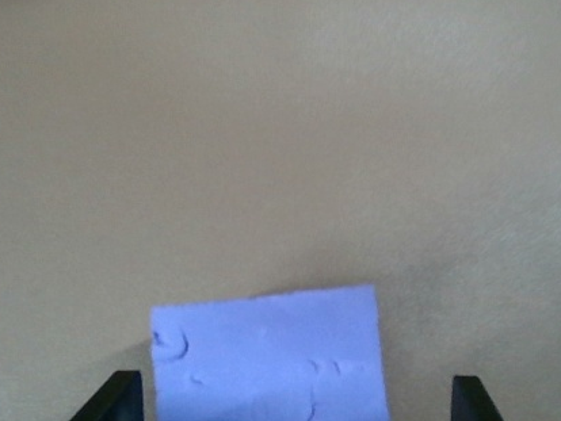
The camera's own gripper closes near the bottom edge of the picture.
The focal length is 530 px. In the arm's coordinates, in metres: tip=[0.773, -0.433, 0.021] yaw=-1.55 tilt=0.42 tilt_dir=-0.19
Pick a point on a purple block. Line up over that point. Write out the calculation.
Purple block: at (274, 417)
Where the gripper would land: (297, 401)
Offset right in the picture: about -0.007 m
Offset up in the picture: about -0.002 m
Picture right, in the arm's axes = (cos(yaw), sin(yaw)) = (cos(-1.55), sin(-1.55)) = (0.021, -1.000)
Picture up, in the arm's axes = (-sin(yaw), cos(yaw)) = (1.000, 0.021)
Move = offset right * picture right + offset up * picture up = -0.007 * (0.021, -1.000) + (-0.002) * (1.000, 0.021) = (-0.002, 0.007) m
Goal = tip + move = (0.773, -0.433) + (-0.002, 0.007) = (0.771, -0.426) m
Distance to move = sqrt((-0.002)^2 + 0.007^2) = 0.007 m
Lined up already (within 0.02 m)? 0.007 < 0.02, so yes
